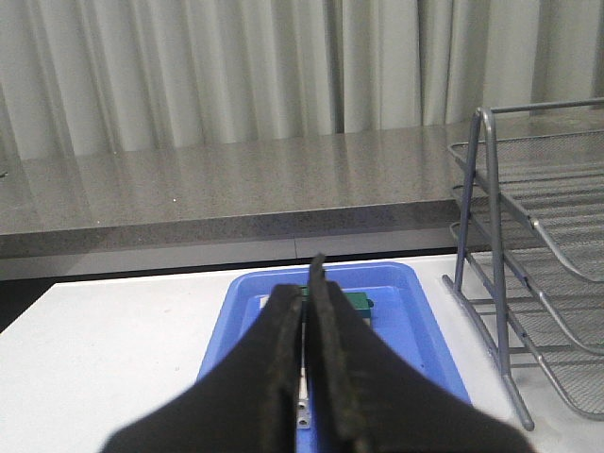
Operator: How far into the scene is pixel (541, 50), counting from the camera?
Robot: About 117.9cm.
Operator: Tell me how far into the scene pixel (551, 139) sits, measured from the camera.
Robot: About 64.5cm.
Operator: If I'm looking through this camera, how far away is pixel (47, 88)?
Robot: About 128.2cm.
